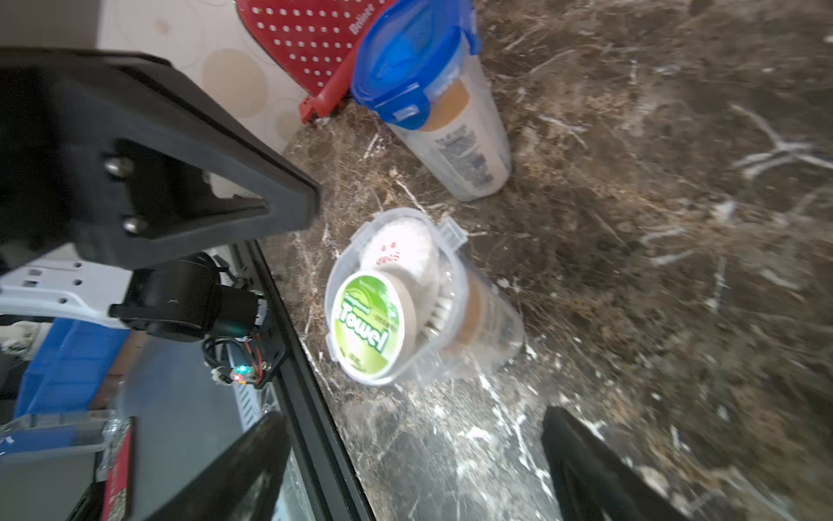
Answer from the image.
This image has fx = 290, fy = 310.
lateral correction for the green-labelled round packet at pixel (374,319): left
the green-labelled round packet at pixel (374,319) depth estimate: 12.8 cm
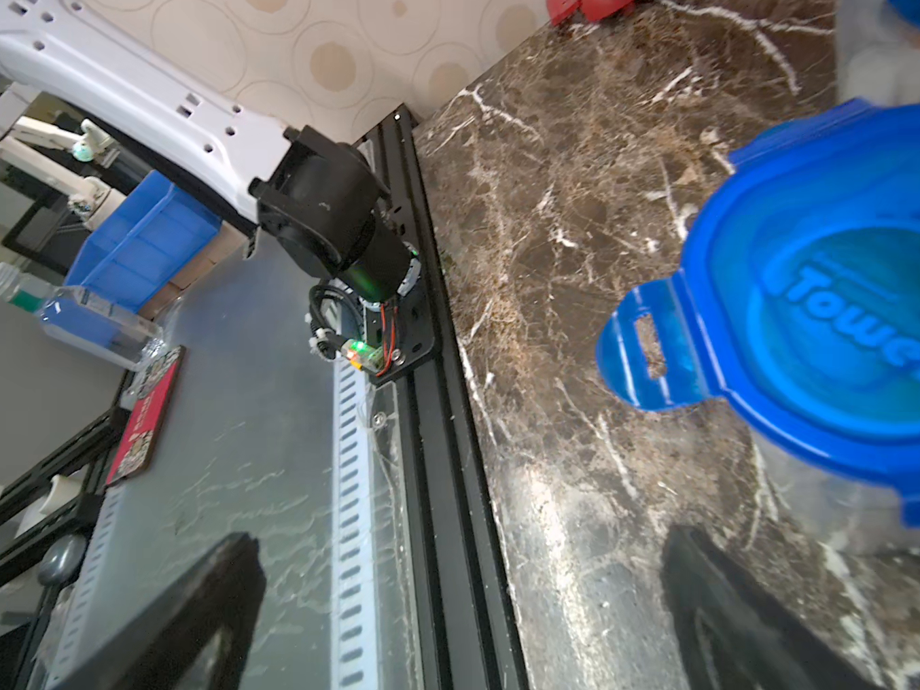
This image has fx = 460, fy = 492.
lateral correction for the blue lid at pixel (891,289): right
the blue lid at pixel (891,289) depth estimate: 10.0 cm
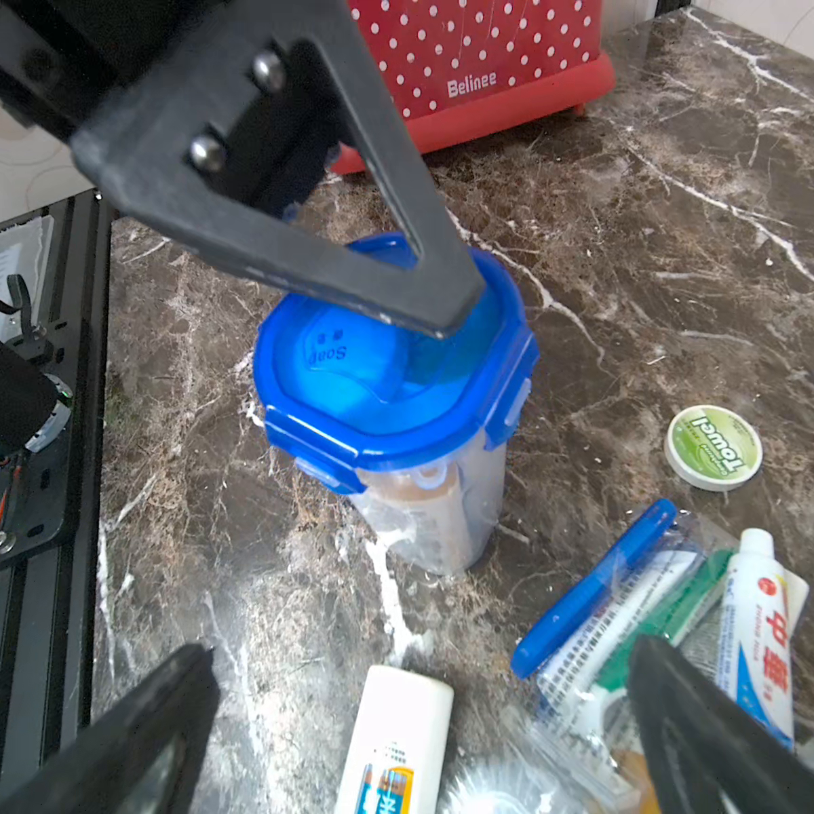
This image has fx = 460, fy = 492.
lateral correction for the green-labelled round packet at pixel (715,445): right
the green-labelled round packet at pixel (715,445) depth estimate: 24.9 cm
